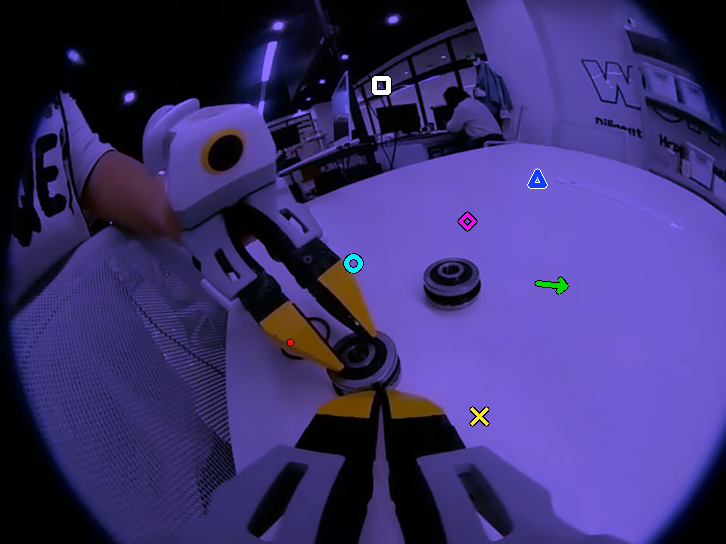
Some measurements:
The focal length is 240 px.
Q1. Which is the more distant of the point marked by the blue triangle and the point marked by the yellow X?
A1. I'd go with the point marked by the blue triangle.

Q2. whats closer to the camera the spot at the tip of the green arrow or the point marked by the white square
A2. That's the spot at the tip of the green arrow.

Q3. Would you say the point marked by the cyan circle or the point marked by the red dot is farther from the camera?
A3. The point marked by the cyan circle is the farther one.

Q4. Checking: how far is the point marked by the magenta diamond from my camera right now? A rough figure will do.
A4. Maybe 28 centimetres.

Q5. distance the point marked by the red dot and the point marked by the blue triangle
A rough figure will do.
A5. Estimated: 51 centimetres.

